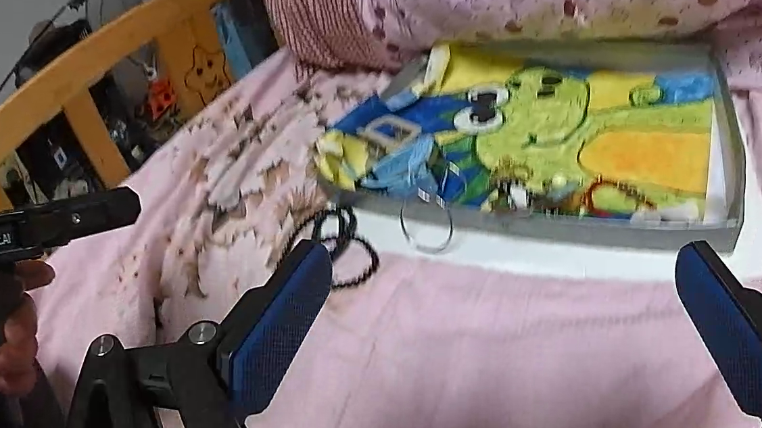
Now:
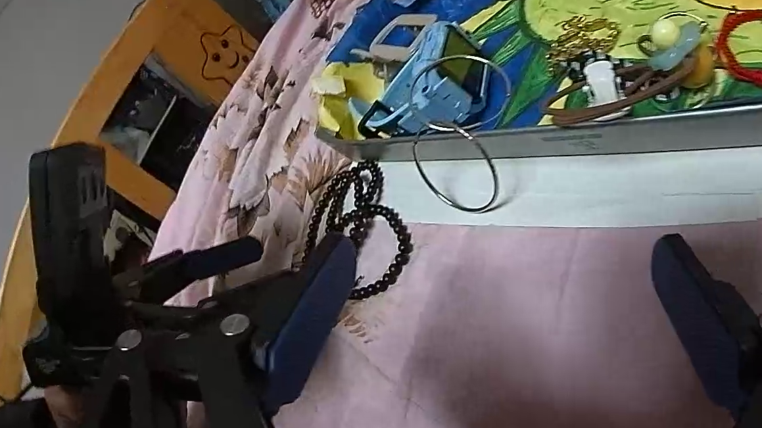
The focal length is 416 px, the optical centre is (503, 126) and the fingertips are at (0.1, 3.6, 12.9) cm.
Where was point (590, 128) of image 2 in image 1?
[510, 218]
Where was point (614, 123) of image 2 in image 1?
[523, 219]
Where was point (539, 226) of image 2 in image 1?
[465, 265]
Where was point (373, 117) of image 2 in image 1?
[365, 179]
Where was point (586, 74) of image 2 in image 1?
[510, 192]
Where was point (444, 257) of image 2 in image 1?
[403, 274]
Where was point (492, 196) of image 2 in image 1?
[444, 244]
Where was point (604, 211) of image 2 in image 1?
[504, 264]
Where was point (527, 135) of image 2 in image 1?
[477, 213]
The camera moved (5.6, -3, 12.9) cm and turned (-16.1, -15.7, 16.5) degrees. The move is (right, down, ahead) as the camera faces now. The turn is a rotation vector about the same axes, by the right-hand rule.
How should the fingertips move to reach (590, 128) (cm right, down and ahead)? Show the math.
Match in image 1: (510, 218)
Lens distortion: small
Corrected for the turn = (510, 218) rotated by (16.1, 15.7, -16.5) degrees = (635, 79)
Disparity in y = 79 - 128 = -49 px
Pixels from centre = 79 - 126 = -47 px
Depth = (focal length * move down - pixels from centre * move ahead) / disparity = (416 * (-3) - (-47) * 12.9) / (-49) = (-1248 - (-606.3)) / (-49) = -641.7 / (-49) = 13.1 cm
Right of the camera = (x - centre x) * depth / focal length = (590 - 503) * 13.1 / 416 = 2.7 cm
Down from the camera = (y - centre y) * depth / focal length = (128 - 126) * 13.1 / 416 = 0.1 cm
From the fingertips = (right, down, depth) - fingertips = (2.7, 0.1, 13.1) - (0.1, 3.6, 12.9) = (2.6, -3.5, 0.2) cm
Between the fingers? no
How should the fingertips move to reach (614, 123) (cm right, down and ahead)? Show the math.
Match in image 1: (523, 219)
Lens distortion: too large to triangulate
Depth: about 12.9 cm
Right of the camera = (x - centre x) * depth / focal length = (614 - 503) * 12.9 / 416 = 3.4 cm
Down from the camera = (y - centre y) * depth / focal length = (123 - 126) * 12.9 / 416 = -0.1 cm
From the fingertips = (right, down, depth) - fingertips = (3.4, -0.1, 12.9) - (0.1, 3.6, 12.9) = (3.3, -3.7, 0.0) cm
Between the fingers? no
